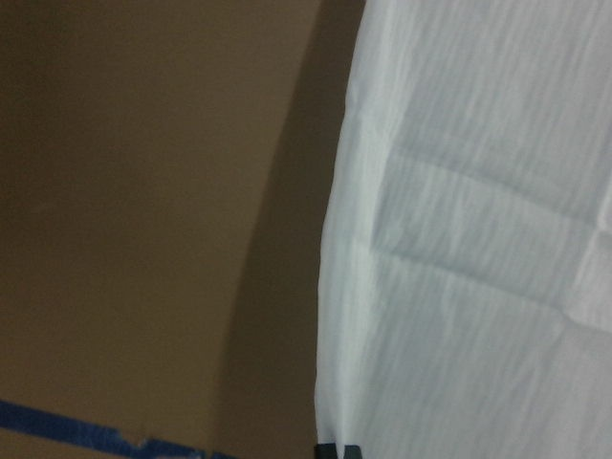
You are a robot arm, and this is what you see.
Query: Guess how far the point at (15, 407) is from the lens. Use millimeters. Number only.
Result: 173
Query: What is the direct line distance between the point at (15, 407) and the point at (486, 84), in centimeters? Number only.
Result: 24.4
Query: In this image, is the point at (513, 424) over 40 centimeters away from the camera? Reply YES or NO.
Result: NO
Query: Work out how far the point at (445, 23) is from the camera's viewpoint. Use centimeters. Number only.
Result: 20.2
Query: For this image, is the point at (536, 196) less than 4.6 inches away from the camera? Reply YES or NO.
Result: NO
